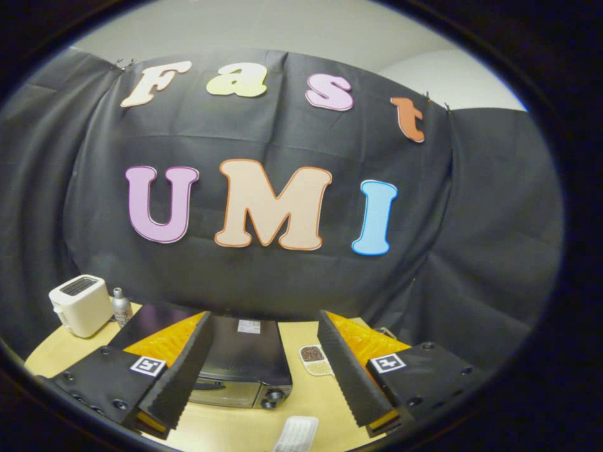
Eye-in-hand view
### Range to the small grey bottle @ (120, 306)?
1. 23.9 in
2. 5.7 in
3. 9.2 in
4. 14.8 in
4.

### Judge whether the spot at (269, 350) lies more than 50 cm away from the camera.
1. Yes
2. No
2.

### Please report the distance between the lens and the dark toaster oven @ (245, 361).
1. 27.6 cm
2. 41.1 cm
1.

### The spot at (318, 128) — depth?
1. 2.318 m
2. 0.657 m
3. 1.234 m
2.

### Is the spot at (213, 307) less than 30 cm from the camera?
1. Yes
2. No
2.

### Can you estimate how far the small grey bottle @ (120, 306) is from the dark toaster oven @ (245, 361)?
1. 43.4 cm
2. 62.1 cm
1.

